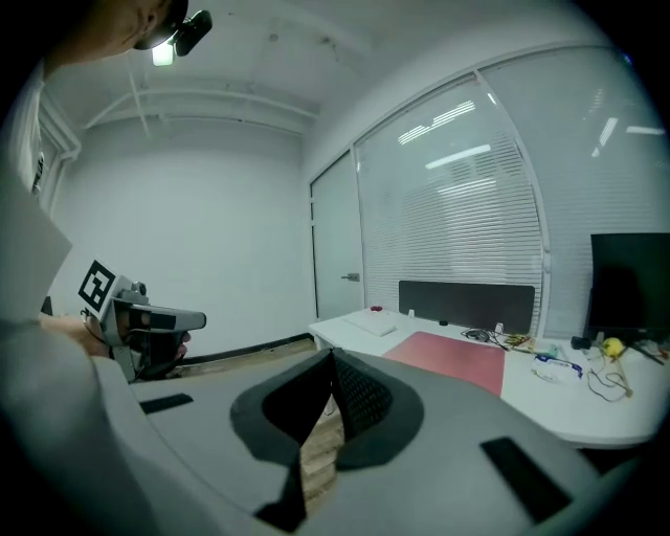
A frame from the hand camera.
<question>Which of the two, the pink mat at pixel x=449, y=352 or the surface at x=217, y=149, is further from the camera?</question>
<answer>The surface at x=217, y=149</answer>
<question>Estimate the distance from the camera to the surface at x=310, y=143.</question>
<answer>Roughly 1.95 metres</answer>
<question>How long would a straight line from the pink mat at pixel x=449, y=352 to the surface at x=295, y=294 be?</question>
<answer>Roughly 1.89 metres</answer>
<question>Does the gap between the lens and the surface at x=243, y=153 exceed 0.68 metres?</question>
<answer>Yep</answer>
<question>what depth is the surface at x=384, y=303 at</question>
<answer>Roughly 1.21 metres</answer>
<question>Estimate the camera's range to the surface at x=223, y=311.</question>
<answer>Roughly 1.64 metres</answer>
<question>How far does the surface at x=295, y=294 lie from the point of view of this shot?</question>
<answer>Roughly 2.13 metres</answer>
